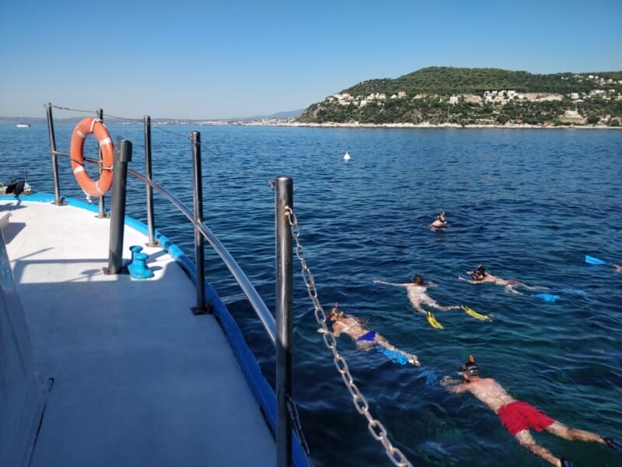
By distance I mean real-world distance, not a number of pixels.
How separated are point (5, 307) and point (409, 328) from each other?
5.55 meters

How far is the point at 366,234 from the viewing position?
1212 centimetres

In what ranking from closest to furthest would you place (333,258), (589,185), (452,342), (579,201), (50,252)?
1. (50,252)
2. (452,342)
3. (333,258)
4. (579,201)
5. (589,185)

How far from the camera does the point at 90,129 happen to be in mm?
6000

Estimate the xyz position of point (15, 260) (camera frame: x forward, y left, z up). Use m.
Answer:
(4.94, 3.35, -0.30)

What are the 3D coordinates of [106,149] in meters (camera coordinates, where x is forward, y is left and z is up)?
(5.37, 2.51, 1.03)

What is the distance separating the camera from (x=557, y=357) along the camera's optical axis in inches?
233

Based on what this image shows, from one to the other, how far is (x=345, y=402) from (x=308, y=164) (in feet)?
89.9

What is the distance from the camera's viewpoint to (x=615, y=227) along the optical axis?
44.3 ft

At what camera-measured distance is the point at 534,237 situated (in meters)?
12.2

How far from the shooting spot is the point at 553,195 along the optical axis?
19.0 metres

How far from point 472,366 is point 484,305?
266 centimetres

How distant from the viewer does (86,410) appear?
251 cm

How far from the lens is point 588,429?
14.8 feet

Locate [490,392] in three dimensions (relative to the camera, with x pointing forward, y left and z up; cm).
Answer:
(496, -204, -181)

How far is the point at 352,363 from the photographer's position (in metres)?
5.71

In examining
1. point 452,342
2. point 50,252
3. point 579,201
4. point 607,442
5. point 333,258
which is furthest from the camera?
point 579,201

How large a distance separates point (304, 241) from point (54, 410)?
8787mm

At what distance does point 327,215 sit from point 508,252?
18.4 feet

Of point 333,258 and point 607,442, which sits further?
point 333,258

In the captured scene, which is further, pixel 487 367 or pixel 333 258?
pixel 333 258

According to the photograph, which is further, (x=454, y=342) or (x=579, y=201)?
(x=579, y=201)

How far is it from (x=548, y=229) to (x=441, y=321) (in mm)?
8197
